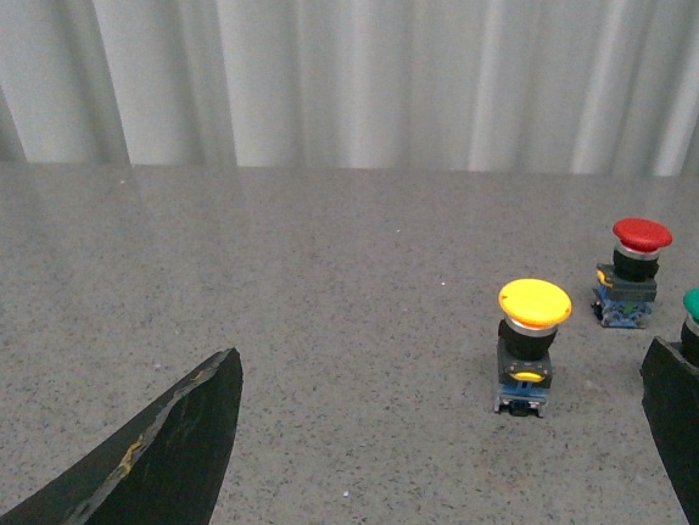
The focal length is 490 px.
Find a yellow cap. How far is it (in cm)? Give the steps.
Position in the image: (533, 302)
Edges: (499, 303), (570, 303)
Apparent span = 570 − 499 = 71 px
Actual span ≈ 3.8 cm
Distance from the camera = focal length × actual span ÷ apparent span = 490 × 3.8 ÷ 71 = 26.2 cm
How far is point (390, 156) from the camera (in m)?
0.667
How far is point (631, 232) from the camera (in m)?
0.334
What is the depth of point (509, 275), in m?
0.427
